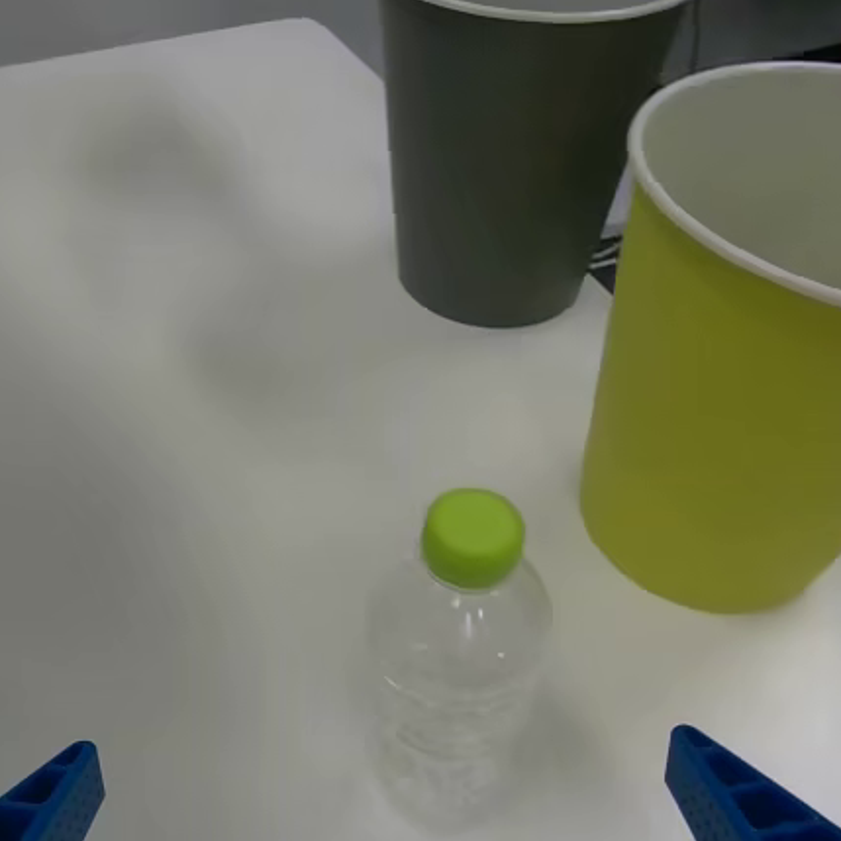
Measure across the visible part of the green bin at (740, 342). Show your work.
Real span ≈ 28.6 cm
Opposite edges: (723, 69), (723, 612)
Span in pixels = 612 - 69 = 543 px
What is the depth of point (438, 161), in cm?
51.2
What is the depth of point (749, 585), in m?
0.43
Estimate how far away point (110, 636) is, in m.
0.44
